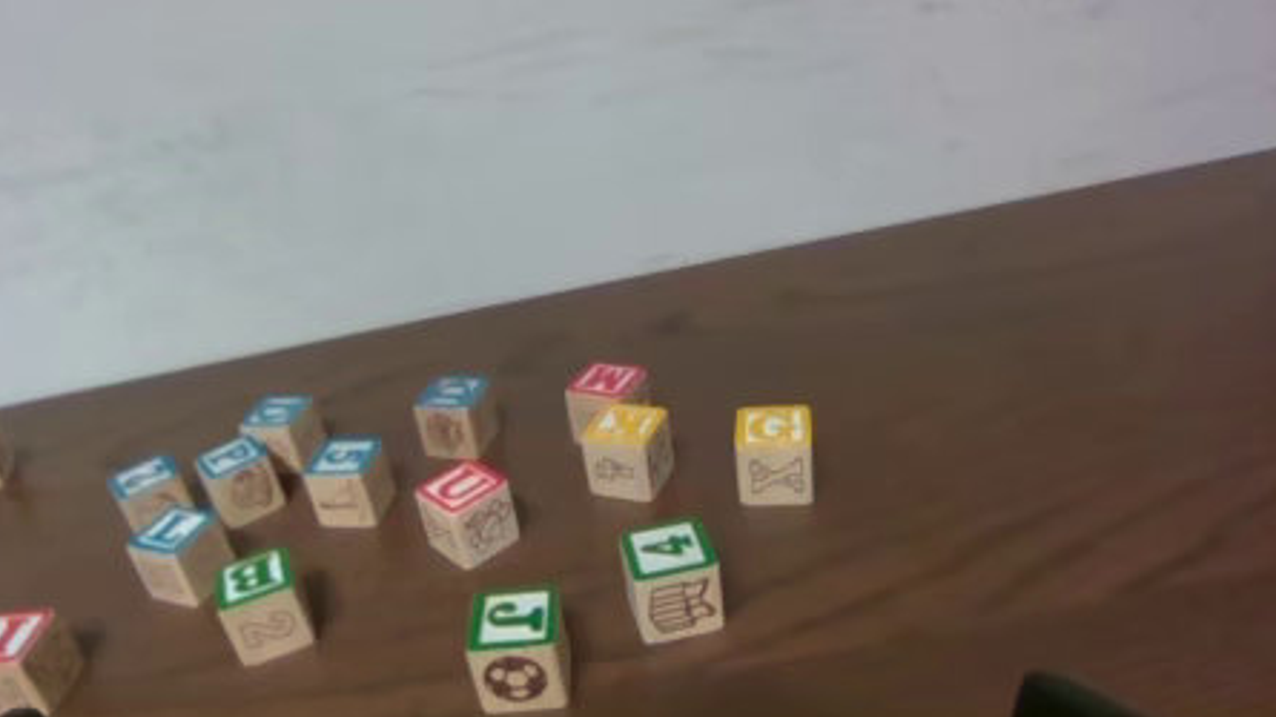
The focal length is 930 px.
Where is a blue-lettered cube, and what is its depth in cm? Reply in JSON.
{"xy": [236, 468], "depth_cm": 44.3}
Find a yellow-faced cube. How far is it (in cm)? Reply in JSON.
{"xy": [629, 431], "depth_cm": 40.2}
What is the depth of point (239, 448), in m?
0.459
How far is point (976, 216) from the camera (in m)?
0.600
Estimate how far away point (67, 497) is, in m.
0.513
